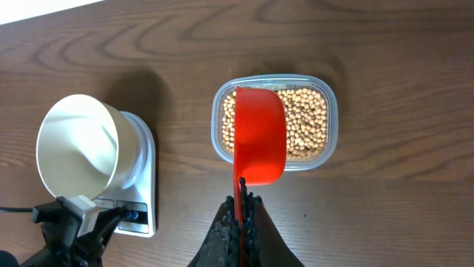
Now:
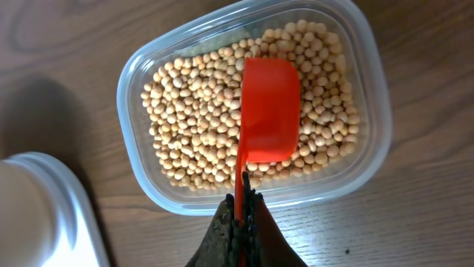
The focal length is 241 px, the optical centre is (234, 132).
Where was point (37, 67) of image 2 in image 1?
[147, 63]
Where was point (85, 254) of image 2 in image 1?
[144, 184]
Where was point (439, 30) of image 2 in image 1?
[375, 112]
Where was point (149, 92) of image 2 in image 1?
[229, 99]
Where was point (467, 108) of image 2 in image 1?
[379, 152]
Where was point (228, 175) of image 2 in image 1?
hidden
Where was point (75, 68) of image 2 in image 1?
[173, 71]
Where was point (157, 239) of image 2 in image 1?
[192, 186]
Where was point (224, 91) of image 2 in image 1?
hidden
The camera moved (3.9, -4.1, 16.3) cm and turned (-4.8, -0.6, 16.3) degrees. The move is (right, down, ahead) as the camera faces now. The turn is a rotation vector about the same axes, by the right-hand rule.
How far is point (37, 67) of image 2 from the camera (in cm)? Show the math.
In image 1: (147, 63)
Lens distortion: small
With the camera's turn undone = (147, 63) rotated by (4.8, 0.6, -16.3) degrees = (129, 69)
Disparity in x = 129 − 37 = 92 px
Pixels from centre = 129 − 234 = -105 px
Depth = (focal length × move right − pixels from centre × move ahead) ÷ disparity = (241 × 3.9 − (-105) × 16.3) ÷ 92 = (939.9 − (-1711.5)) ÷ 92 = 2651.4 ÷ 92 = 28.8 cm
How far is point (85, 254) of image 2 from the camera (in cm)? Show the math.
In image 1: (144, 184)
Lens distortion: small
With the camera's turn undone = (144, 184) rotated by (4.8, 0.6, -16.3) degrees = (163, 185)
Disparity in x = 163 − 85 = 78 px
Pixels from centre = 163 − 234 = -71 px
Depth = (focal length × move right − pixels from centre × move ahead) ÷ disparity = (241 × 3.9 − (-71) × 16.3) ÷ 78 = (939.9 − (-1157.3)) ÷ 78 = 2097.2 ÷ 78 = 26.9 cm
